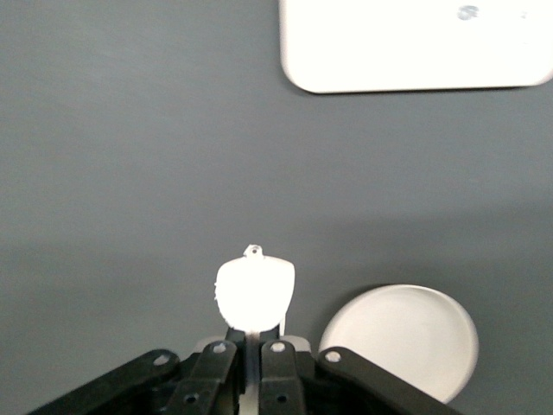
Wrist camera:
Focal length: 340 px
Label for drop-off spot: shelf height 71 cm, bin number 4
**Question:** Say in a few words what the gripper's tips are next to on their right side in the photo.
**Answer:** A round white dish-like object

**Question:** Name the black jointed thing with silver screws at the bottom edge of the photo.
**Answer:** A robot gripper

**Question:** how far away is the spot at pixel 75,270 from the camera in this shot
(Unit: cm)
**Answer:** 42.0 centimeters

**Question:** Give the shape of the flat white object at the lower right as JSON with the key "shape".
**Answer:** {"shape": "round"}

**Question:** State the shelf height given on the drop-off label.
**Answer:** The shelf height on the label is 71 cm.

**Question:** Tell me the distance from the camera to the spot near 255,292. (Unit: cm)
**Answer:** 13.2 centimeters

